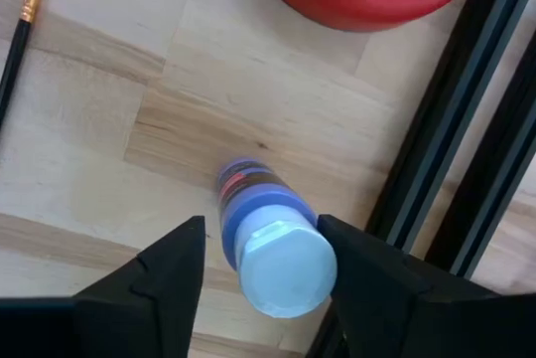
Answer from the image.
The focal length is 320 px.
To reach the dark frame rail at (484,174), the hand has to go right.
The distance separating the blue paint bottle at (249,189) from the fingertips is 16 millimetres.
